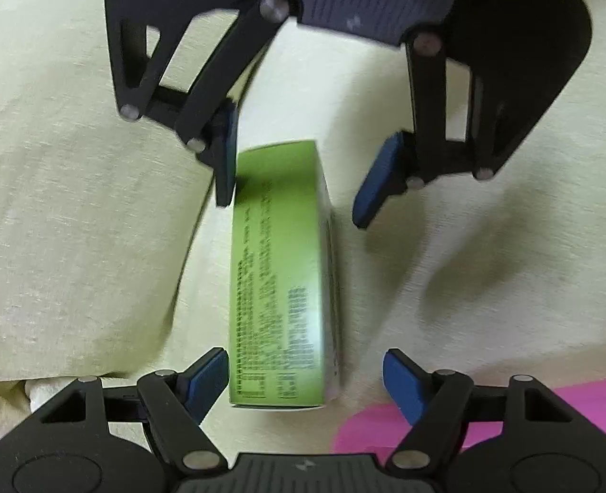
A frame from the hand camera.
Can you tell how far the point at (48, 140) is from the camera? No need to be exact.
about 24 cm

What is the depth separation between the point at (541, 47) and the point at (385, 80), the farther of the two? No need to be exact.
about 16 cm

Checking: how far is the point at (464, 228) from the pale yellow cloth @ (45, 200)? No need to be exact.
about 33 cm

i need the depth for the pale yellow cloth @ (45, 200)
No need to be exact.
about 26 cm

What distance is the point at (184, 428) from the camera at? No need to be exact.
about 7 cm

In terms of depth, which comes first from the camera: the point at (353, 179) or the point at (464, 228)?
the point at (464, 228)

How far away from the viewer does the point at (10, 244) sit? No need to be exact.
about 24 cm

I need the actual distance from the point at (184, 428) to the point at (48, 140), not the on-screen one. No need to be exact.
about 30 cm

